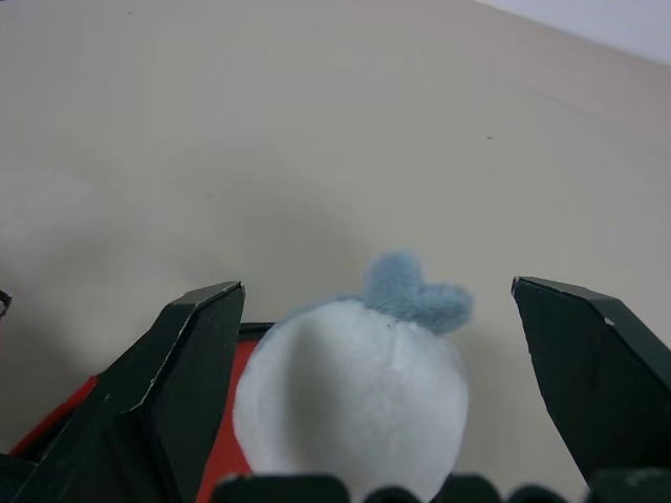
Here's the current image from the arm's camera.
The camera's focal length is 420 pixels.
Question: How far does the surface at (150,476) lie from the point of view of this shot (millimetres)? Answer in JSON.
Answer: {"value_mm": 62}

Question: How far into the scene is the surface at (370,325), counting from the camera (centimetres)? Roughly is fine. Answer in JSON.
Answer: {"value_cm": 13}

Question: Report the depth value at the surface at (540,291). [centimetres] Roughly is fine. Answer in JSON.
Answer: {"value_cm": 9}

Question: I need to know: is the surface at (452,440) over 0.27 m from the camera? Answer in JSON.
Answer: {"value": false}

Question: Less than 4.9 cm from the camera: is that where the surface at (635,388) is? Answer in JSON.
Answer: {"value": false}

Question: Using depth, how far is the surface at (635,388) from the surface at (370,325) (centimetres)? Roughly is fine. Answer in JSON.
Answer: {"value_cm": 7}

